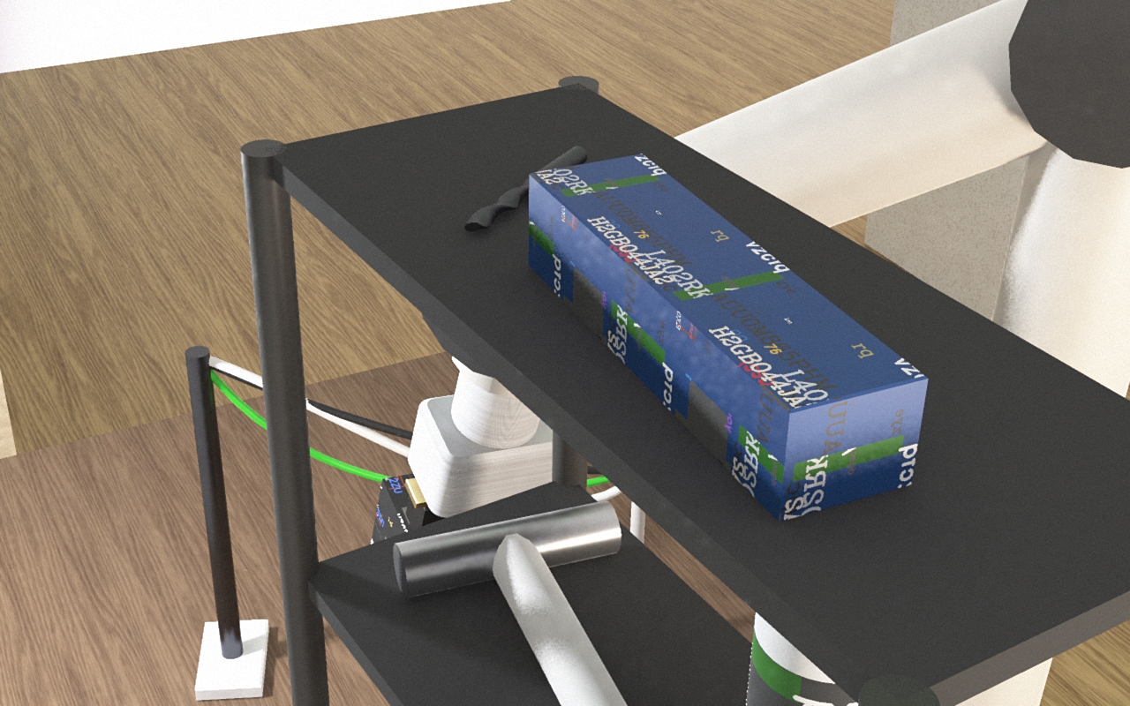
**The hammer seen at (527, 585) and the box seen at (727, 336): distance? [centimetres]**
30.6 cm

**Does the box seen at (727, 336) appear closer to the camera than the hammer seen at (527, 585) in this picture? True or false?**
true

**Does the spot at (226, 563) lie beyond 70 cm of the camera? True or false?**
true

**Of the spot at (338, 665) and the spot at (657, 323), which has the smaller depth?**
the spot at (657, 323)

**Depth order question: does the spot at (237, 606) come after the spot at (1073, 48) going away from the camera? True or false?**
true

